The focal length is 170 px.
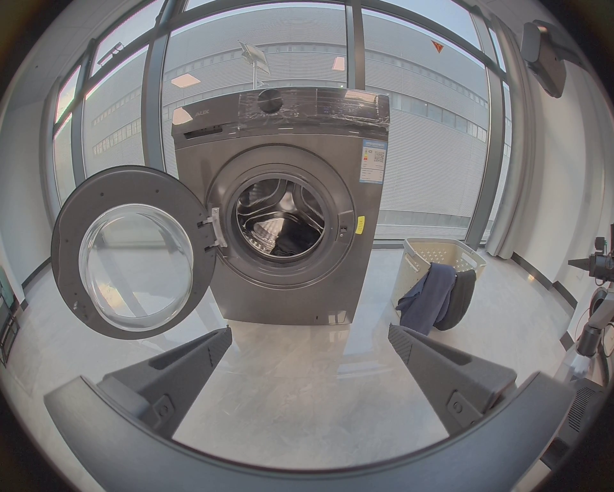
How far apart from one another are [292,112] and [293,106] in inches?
0.56

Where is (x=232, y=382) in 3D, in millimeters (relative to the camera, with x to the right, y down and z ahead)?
(-264, 491, 459)

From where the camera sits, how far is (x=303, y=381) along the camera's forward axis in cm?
48.6

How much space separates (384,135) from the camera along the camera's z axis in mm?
349

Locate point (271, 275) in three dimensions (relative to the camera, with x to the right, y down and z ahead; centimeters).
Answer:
(-12.1, 10.3, 55.9)

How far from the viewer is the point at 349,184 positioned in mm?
415

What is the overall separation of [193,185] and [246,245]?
25.7 centimetres

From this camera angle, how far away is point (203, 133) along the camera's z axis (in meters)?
0.343

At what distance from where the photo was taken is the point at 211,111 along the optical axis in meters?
0.313

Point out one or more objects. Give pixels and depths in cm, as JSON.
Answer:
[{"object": "steel drum", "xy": [282, 217], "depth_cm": 76.5}]

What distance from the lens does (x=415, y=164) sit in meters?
1.091

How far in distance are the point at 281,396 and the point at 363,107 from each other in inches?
34.41

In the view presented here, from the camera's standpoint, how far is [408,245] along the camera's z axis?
0.646 meters

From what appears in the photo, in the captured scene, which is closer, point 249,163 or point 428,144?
point 249,163

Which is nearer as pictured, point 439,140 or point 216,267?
point 216,267

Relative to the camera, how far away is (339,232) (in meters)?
0.487

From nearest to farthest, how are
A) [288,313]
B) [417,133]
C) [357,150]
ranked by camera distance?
[357,150] < [288,313] < [417,133]

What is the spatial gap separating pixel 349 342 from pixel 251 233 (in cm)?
66.2
